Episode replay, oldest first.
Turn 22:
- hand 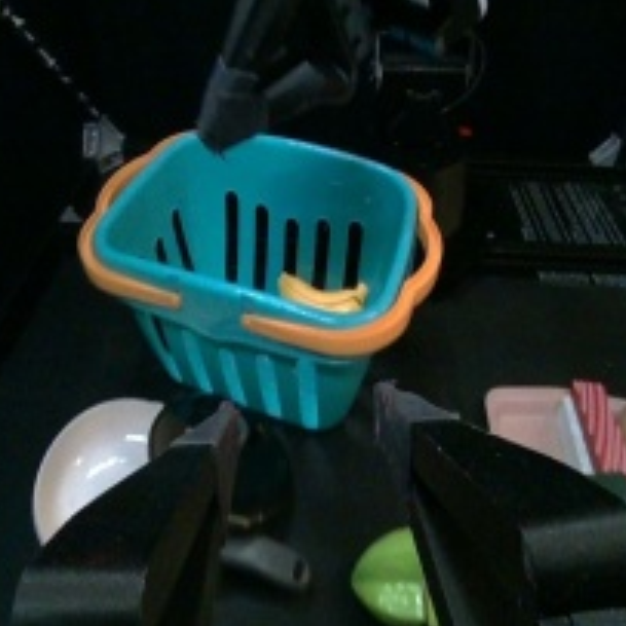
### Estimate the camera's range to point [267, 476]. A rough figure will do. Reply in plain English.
Looks like 0.38 meters.

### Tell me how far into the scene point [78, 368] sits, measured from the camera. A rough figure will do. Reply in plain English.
Maybe 0.45 meters.

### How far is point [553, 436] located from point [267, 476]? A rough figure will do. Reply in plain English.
About 0.26 meters apart.

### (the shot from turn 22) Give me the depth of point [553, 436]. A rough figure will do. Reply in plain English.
Roughly 0.43 meters from the viewpoint.

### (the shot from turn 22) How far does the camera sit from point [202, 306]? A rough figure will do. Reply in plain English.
I'd say 0.37 meters.

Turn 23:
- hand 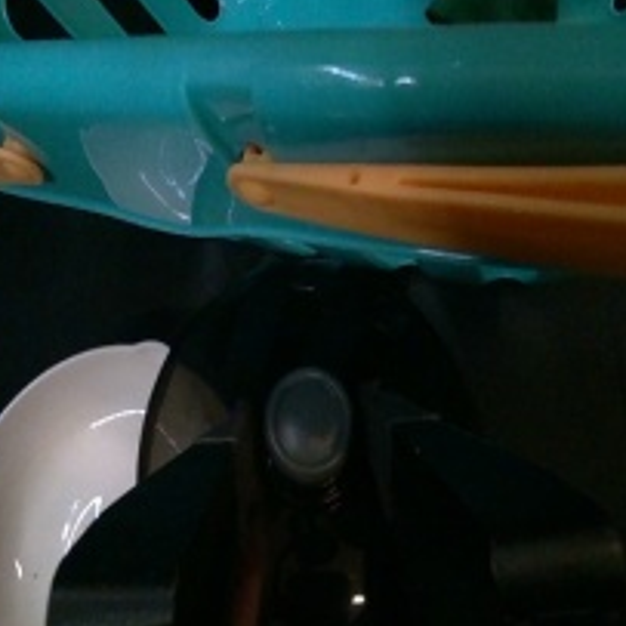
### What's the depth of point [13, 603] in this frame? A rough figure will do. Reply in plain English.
Around 0.18 meters.

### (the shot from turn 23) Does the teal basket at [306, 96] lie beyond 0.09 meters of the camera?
No.

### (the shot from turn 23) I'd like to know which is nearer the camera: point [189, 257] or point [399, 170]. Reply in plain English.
Point [399, 170], by the look of it.

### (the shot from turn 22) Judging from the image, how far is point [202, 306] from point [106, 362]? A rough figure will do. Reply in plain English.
Somewhere around 0.15 meters.

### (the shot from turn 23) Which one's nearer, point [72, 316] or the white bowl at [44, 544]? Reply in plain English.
Closer: the white bowl at [44, 544]

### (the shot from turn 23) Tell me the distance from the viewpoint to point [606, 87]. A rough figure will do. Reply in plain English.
0.05 meters.

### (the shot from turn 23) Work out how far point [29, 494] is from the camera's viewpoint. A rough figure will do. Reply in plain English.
I'd estimate 0.19 meters.

